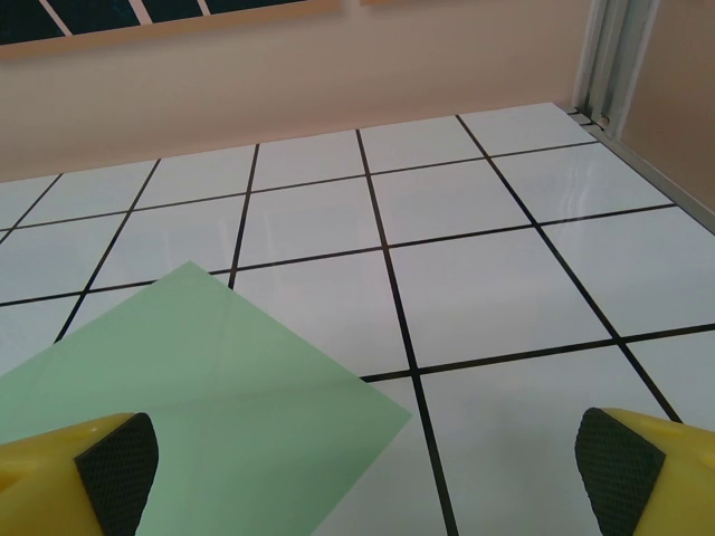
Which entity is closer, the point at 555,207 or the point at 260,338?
the point at 260,338

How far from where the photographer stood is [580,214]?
29.5 cm

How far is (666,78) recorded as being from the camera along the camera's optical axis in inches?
14.38

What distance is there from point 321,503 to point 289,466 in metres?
0.021

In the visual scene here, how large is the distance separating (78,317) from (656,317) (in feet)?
1.076

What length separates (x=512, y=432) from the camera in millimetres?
185

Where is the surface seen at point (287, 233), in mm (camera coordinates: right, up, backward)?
(-49, 28, -315)

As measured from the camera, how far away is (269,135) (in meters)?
0.454

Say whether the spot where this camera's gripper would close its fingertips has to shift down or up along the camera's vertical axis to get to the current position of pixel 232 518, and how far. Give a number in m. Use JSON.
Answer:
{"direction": "down", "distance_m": 0.062}

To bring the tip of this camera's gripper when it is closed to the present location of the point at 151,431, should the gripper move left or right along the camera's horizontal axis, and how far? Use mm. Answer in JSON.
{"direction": "left", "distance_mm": 46}

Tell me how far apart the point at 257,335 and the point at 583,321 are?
0.567ft

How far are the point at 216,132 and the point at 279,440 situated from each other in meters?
0.350

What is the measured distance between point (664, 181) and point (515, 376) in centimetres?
21.5

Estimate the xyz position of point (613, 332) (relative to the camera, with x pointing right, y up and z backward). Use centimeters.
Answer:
(12.8, -3.0, -21.8)

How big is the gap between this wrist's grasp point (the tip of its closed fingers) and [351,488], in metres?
0.097

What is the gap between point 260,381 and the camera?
220mm

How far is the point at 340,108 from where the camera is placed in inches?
17.44

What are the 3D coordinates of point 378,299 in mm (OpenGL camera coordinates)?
(12, -16, -255)

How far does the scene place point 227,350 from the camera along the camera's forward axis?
238mm

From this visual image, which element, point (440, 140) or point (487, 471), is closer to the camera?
point (487, 471)

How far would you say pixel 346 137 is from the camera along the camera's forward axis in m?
0.427

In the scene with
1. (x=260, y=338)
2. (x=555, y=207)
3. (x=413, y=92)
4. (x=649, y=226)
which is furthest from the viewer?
(x=413, y=92)

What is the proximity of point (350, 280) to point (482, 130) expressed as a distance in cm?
23.0

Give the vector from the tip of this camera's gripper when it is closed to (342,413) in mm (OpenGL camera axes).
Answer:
(-9, -30, -108)

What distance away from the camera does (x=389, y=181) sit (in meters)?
0.355

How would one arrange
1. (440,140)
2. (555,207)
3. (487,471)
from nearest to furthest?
(487,471) < (555,207) < (440,140)

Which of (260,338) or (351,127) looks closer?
(260,338)
